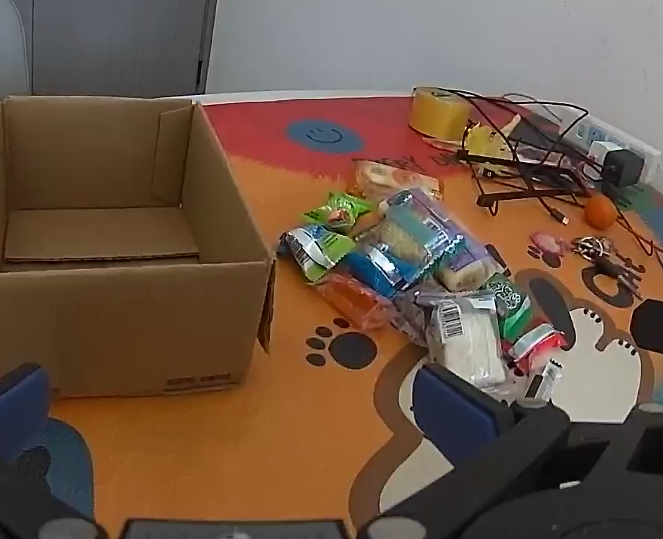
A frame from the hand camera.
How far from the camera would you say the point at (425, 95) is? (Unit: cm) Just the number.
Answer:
71.6
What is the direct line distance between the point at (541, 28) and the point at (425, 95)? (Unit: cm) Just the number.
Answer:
45.4
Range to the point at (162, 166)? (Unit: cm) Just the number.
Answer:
42.3
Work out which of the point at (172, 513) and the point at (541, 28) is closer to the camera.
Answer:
point at (172, 513)
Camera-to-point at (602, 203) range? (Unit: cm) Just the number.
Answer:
62.6
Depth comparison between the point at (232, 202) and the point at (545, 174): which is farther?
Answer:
point at (545, 174)
